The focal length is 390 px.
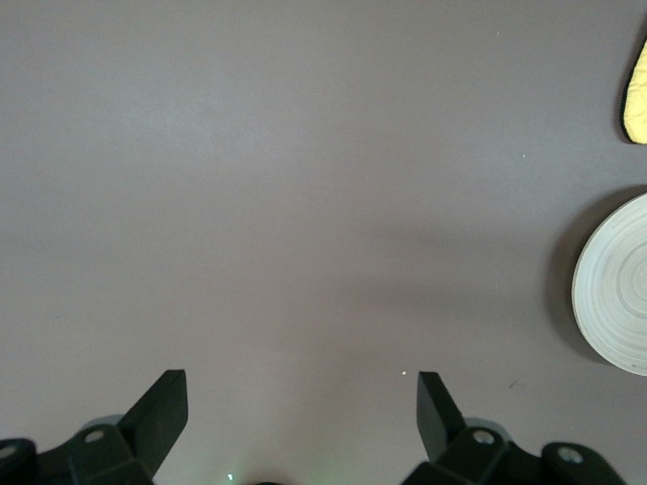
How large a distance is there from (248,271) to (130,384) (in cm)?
28.6

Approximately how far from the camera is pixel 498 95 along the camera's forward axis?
573 mm

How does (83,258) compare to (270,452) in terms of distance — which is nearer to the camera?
(83,258)

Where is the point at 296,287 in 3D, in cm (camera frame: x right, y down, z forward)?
(-4.8, 6.5, 62.6)

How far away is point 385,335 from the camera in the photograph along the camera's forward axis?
0.642m

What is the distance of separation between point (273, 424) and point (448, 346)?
327 mm

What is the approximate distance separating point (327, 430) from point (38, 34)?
755mm

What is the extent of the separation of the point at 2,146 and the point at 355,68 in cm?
53.9

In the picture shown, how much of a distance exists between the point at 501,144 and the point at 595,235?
0.644 feet

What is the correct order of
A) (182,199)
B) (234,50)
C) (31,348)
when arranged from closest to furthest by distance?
(234,50), (182,199), (31,348)

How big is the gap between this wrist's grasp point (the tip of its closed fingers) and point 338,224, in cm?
45.4

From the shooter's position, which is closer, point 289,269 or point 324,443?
point 289,269

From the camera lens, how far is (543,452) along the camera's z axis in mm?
99

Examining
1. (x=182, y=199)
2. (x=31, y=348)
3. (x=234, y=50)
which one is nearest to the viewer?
(x=234, y=50)

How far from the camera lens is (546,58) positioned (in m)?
0.563

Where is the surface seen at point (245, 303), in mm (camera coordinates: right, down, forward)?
(-131, 91, 631)

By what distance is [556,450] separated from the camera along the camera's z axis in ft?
0.325

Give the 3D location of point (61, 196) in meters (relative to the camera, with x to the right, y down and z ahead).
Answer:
(-0.409, -0.078, 0.598)

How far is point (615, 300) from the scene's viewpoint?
2.019ft

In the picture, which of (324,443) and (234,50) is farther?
(324,443)

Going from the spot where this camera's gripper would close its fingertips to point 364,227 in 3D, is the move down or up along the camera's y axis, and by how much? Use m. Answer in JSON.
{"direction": "up", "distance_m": 0.092}

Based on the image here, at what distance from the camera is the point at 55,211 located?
0.602 m

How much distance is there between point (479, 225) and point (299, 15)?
0.409 metres

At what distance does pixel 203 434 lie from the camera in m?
0.676

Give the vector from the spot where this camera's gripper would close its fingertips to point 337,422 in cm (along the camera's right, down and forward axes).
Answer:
(2.8, 24.1, 50.7)

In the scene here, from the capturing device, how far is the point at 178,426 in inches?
5.64

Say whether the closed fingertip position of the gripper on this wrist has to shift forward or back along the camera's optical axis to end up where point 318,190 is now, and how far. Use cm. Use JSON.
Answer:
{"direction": "forward", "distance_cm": 43.3}
